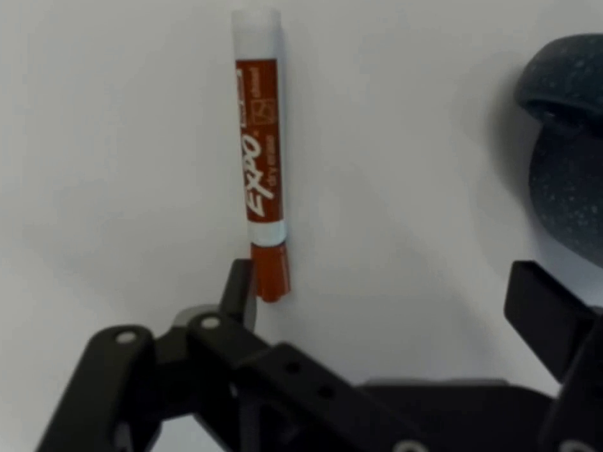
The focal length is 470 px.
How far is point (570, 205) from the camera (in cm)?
18.8
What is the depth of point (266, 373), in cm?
8.9
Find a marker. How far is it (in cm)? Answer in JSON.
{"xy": [255, 23], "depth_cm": 17.5}
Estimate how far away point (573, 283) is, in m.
0.245
